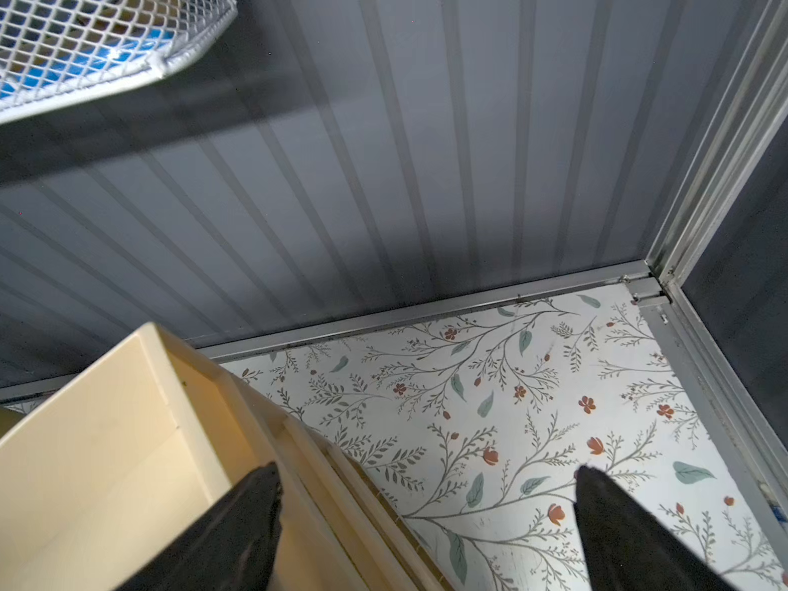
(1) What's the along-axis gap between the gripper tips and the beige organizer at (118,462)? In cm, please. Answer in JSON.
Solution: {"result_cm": 5.2}
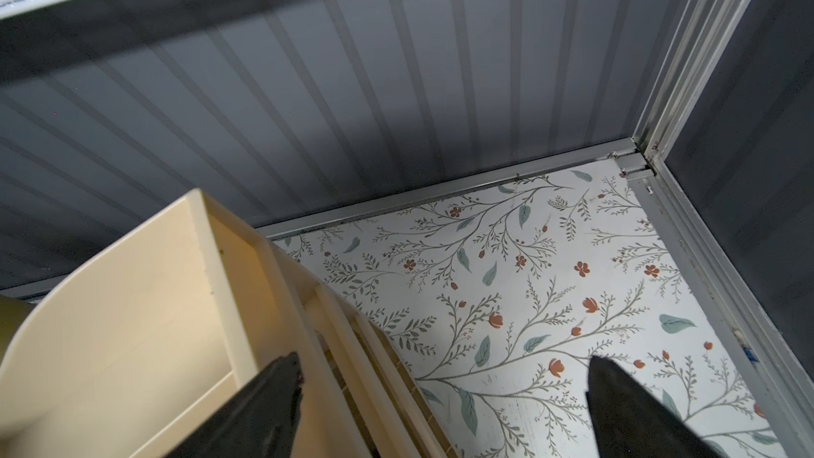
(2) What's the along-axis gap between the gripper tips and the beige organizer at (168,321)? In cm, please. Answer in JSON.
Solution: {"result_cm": 5.9}
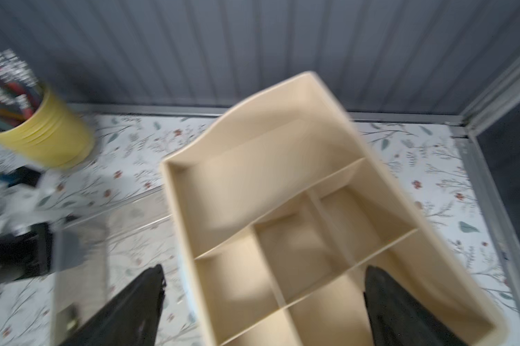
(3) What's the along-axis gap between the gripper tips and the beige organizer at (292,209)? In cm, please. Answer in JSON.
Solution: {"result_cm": 9.4}
